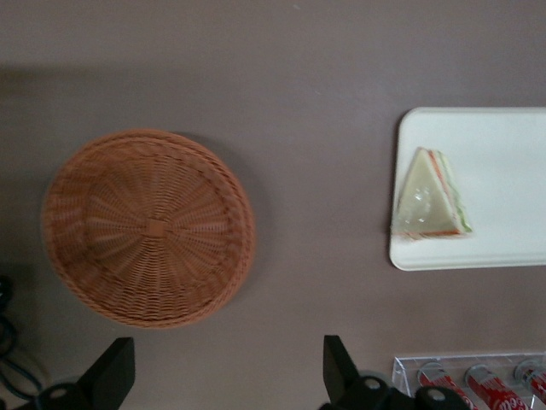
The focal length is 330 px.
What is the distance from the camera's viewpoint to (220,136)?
1.626ft

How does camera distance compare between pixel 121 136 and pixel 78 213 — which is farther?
pixel 78 213

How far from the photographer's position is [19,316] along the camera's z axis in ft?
1.754

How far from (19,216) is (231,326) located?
0.373m

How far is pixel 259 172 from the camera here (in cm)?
51.2

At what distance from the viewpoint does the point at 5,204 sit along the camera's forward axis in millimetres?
494

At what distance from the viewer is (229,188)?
0.452 m

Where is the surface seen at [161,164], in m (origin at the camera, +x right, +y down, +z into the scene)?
(-0.166, -0.065, 0.483)

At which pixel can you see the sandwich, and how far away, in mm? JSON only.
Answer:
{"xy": [431, 199], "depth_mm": 540}

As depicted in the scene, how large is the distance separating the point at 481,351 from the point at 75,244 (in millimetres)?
730

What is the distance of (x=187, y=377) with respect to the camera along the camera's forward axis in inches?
22.94

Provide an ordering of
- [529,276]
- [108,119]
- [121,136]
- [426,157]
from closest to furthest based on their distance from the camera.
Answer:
1. [121,136]
2. [108,119]
3. [426,157]
4. [529,276]

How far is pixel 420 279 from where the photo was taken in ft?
1.893

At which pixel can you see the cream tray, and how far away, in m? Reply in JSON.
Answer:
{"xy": [503, 170], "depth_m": 0.544}

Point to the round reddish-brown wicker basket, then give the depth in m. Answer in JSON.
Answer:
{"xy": [148, 225], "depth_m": 0.502}

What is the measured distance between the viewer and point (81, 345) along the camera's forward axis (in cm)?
55.4

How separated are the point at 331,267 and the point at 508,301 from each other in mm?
341

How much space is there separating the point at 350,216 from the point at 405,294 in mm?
179

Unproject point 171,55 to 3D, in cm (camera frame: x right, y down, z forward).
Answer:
(-14.7, -21.7, 46.7)

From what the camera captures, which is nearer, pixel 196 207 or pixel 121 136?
pixel 121 136
